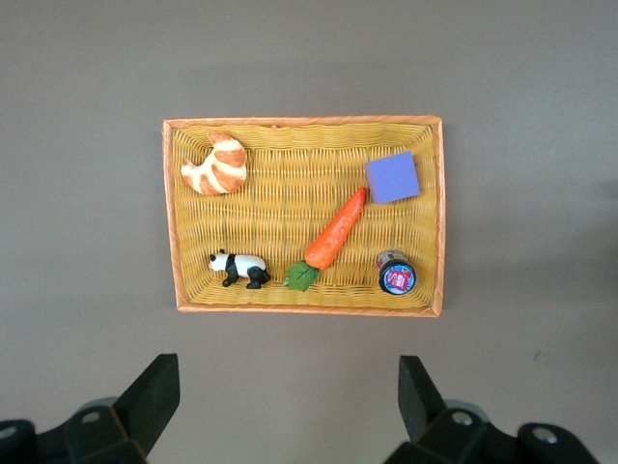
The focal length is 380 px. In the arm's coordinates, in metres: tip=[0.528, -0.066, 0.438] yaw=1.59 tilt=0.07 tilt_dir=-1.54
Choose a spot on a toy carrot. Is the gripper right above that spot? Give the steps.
Toy carrot: at (321, 253)
Going straight down, the gripper lands at: (324, 253)
Offset right in the picture ~ -0.006 m
Offset up in the picture ~ 0.000 m
Picture right, in the arm's axes = (cos(yaw), sin(yaw)) = (cos(1.59), sin(1.59)) = (-0.019, 1.000)
Picture up, in the arm's axes = (-sin(yaw), cos(yaw)) = (-1.000, -0.019)
Move = offset right * picture right + offset up * picture up = -0.006 * (-0.019, 1.000) + 0.000 * (-1.000, -0.019) = (0.000, -0.006) m
Goal = tip + move = (0.528, -0.066) + (0.000, -0.006) = (0.528, -0.072) m
Length of the move = sqrt(0.000**2 + (-0.006)**2) = 0.006 m
Lined up (within 0.02 m)? 0.006 < 0.02, so yes
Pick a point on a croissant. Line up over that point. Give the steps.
Croissant: at (222, 173)
Going straight down, the gripper lands at: (324, 253)
Offset right in the picture ~ -0.148 m
Offset up in the picture ~ 0.122 m
Picture right, in the arm's axes = (cos(yaw), sin(yaw)) = (cos(1.59), sin(1.59)) = (-0.019, 1.000)
Picture up, in the arm's axes = (-sin(yaw), cos(yaw)) = (-1.000, -0.019)
Move = offset right * picture right + offset up * picture up = -0.148 * (-0.019, 1.000) + 0.122 * (-1.000, -0.019) = (-0.119, -0.150) m
Goal = tip + move = (0.528, -0.066) + (-0.119, -0.150) = (0.409, -0.216) m
Length of the move = sqrt((-0.119)**2 + (-0.150)**2) = 0.191 m
Lined up before the move (within 0.02 m)? 0.191 >= 0.02, so no
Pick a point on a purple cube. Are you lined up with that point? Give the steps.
Purple cube: at (391, 174)
Going straight down, the gripper lands at: (324, 253)
Offset right in the picture ~ 0.095 m
Offset up in the picture ~ 0.113 m
Picture right, in the arm's axes = (cos(yaw), sin(yaw)) = (cos(1.59), sin(1.59)) = (-0.019, 1.000)
Picture up, in the arm's axes = (-sin(yaw), cos(yaw)) = (-1.000, -0.019)
Move = offset right * picture right + offset up * picture up = 0.095 * (-0.019, 1.000) + 0.113 * (-1.000, -0.019) = (-0.115, 0.093) m
Goal = tip + move = (0.528, -0.066) + (-0.115, 0.093) = (0.413, 0.027) m
Length of the move = sqrt((-0.115)**2 + 0.093**2) = 0.148 m
Lined up (within 0.02 m)? 0.148 >= 0.02, so no
